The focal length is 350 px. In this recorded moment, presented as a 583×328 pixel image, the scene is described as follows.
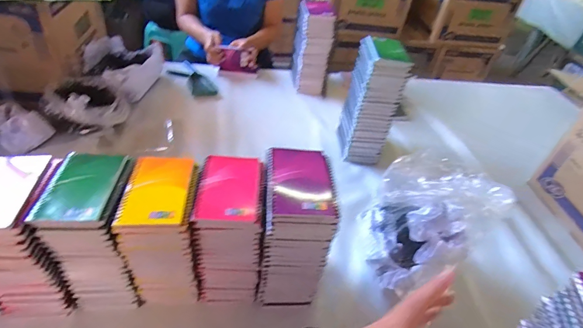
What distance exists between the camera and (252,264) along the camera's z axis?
1.710 feet

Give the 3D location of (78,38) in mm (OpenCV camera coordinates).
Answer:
(-537, -317, 889)

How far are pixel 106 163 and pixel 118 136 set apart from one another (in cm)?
35.4

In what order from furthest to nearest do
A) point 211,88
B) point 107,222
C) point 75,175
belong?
point 211,88 → point 75,175 → point 107,222

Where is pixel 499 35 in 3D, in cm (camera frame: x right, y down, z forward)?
(100.7, -62.3, 170.6)

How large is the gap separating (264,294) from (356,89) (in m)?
0.49

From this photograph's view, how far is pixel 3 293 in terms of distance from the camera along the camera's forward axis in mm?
499

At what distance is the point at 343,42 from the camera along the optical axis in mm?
1697

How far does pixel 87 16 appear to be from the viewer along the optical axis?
92.4cm

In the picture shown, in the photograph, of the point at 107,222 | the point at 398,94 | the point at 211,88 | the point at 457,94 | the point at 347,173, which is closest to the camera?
the point at 107,222

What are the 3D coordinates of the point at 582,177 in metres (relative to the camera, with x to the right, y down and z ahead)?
(0.627, 0.028, 0.761)

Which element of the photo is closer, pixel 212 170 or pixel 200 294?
pixel 212 170

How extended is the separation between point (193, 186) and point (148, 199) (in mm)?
65

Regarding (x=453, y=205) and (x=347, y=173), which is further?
(x=347, y=173)

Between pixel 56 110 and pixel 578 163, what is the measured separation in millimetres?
1177

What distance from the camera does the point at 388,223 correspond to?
616 millimetres

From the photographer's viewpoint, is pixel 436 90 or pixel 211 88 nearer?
pixel 211 88

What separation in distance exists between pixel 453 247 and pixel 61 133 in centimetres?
84.5

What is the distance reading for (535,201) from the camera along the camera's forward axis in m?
0.87

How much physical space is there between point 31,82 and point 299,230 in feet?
2.81

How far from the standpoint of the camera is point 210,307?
59.3 centimetres

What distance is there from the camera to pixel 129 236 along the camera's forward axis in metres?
0.45

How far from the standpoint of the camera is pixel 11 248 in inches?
16.84
